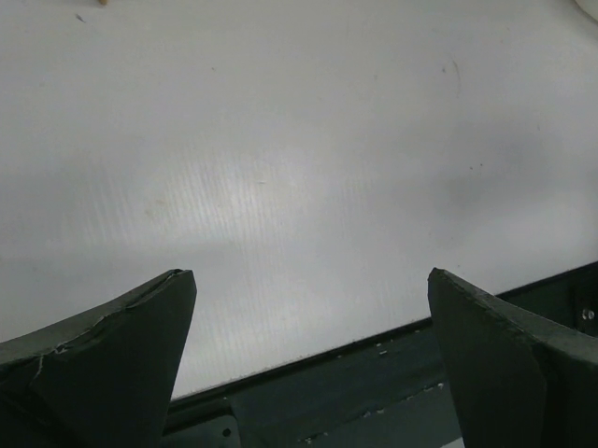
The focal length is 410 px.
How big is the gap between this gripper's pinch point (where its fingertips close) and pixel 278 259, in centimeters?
18.1

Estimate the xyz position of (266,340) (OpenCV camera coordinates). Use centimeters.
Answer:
(-2.6, 9.4, 32.8)

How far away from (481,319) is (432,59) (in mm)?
338

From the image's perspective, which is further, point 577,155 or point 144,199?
point 577,155

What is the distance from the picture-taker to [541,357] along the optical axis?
7.2 centimetres

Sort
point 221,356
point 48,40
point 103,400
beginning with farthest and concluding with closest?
point 221,356 → point 48,40 → point 103,400

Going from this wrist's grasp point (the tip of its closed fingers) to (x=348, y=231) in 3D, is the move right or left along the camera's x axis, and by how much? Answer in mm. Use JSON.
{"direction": "right", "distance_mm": 39}

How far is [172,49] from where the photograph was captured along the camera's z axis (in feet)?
0.95

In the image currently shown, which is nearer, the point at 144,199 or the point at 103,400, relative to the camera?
the point at 103,400

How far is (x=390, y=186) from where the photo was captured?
1.195 feet

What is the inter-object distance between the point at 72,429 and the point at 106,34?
27.3 cm

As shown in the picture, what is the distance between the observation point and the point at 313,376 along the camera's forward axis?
345 mm

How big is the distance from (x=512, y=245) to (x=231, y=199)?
305 mm

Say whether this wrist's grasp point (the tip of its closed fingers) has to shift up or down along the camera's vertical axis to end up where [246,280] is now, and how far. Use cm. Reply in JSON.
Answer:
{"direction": "down", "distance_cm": 2.4}

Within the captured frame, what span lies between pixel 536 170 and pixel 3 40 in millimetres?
481

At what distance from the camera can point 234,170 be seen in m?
0.31

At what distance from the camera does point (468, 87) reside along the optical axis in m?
0.39

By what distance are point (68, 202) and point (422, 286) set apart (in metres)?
0.30

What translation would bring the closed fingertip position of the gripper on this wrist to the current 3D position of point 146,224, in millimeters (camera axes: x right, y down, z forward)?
(-112, -19, 142)

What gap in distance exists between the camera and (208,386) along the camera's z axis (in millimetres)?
313

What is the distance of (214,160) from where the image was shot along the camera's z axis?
30.6 centimetres

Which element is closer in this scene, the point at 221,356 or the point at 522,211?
the point at 221,356

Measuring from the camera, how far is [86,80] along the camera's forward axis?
0.27m

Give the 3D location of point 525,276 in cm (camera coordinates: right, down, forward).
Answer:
(25.0, 5.8, 43.5)

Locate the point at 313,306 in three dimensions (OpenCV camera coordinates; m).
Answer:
(0.012, 0.070, 0.342)

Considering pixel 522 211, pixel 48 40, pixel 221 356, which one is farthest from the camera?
pixel 522 211

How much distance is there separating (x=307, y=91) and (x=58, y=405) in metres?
0.30
